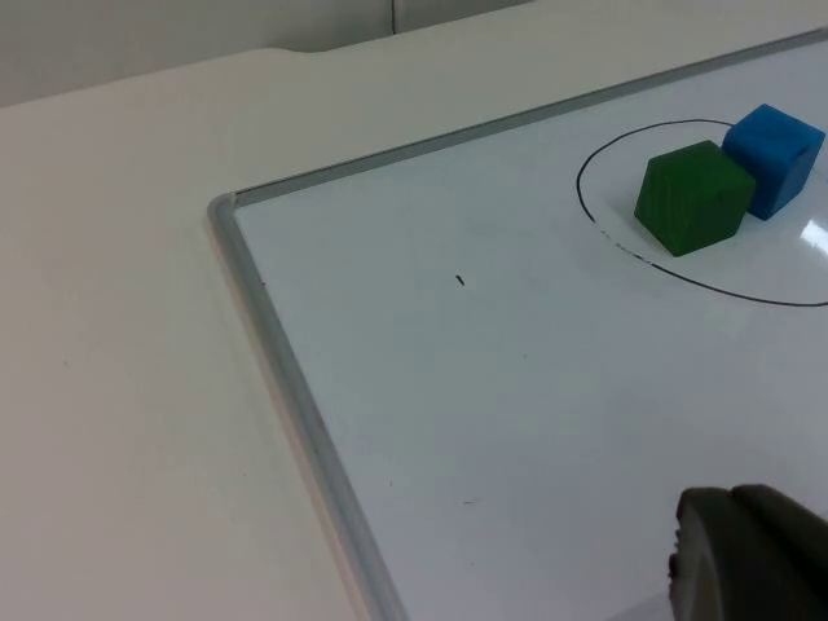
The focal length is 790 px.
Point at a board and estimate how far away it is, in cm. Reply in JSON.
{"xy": [512, 381], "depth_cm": 46.9}
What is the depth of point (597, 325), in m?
0.498
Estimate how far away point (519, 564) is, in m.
0.393
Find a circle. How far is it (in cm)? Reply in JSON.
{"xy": [771, 264], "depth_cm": 53.2}
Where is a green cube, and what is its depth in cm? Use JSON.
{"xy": [696, 193], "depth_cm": 50.1}
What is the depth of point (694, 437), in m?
0.441
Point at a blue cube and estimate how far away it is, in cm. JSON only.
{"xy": [769, 142], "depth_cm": 53.1}
